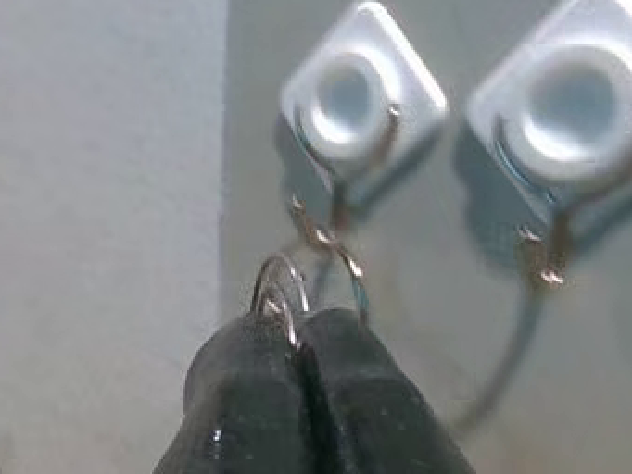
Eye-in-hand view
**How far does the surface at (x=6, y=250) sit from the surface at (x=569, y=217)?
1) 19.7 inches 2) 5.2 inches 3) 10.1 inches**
3

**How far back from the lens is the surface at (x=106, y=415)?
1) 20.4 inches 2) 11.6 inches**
2

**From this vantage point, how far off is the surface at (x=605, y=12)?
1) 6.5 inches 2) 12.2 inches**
1

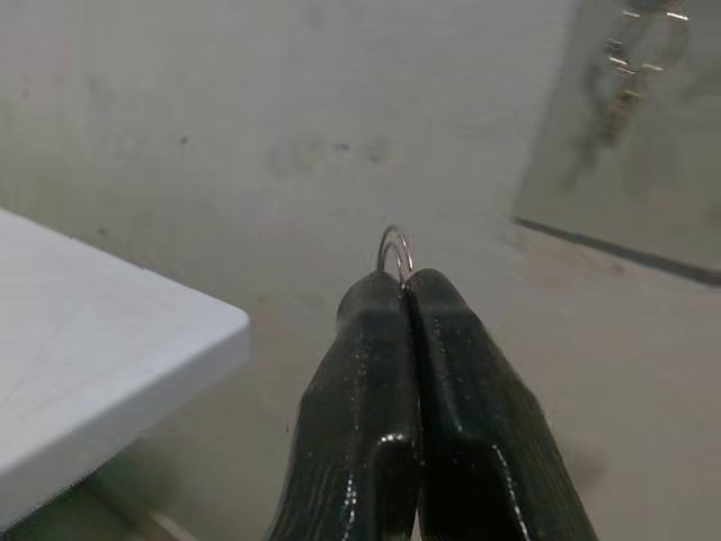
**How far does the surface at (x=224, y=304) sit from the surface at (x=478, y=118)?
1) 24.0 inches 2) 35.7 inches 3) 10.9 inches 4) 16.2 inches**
3

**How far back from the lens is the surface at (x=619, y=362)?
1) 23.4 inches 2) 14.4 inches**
2

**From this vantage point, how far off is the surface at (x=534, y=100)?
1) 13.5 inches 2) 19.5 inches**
1

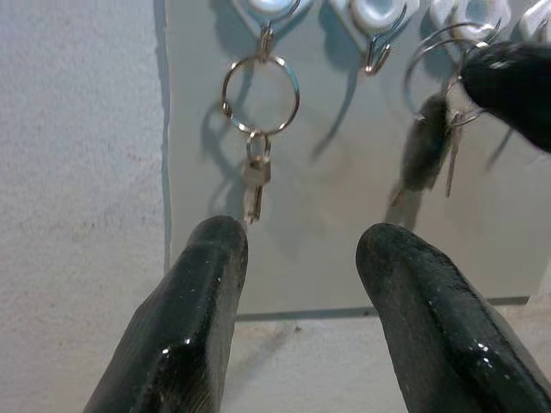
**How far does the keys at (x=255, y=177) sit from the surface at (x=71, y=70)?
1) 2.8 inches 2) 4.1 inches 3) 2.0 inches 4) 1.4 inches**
2

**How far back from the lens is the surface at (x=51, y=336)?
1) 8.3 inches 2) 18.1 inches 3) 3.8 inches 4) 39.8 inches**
1

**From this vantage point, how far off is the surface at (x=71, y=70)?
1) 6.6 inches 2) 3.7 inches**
1

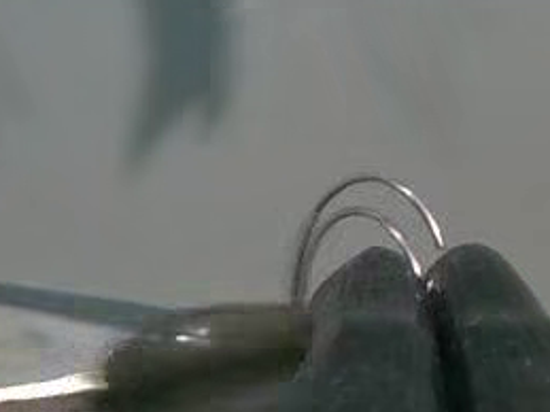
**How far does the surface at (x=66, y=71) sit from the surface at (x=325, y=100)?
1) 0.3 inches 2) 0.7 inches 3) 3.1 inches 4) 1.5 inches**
3

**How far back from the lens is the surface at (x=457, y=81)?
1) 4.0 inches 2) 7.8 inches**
2

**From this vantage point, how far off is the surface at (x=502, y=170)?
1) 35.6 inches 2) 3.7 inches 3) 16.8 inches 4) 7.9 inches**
4

